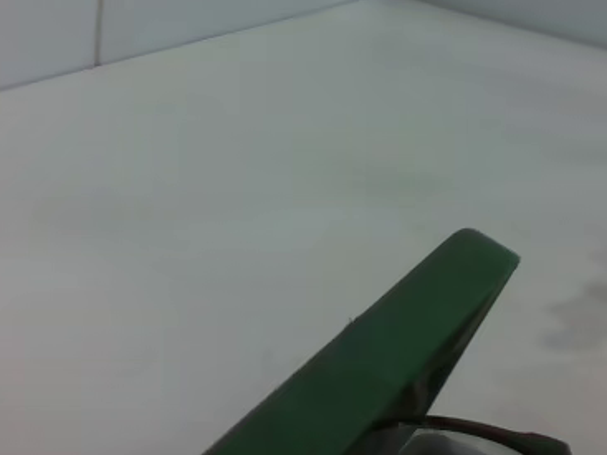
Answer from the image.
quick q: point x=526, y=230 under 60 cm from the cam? yes
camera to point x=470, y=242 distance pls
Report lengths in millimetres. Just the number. 239
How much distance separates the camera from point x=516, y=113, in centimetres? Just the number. 60.7
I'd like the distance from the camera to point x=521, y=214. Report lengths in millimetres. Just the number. 468
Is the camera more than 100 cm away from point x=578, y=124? no
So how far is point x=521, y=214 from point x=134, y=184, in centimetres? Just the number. 17.7
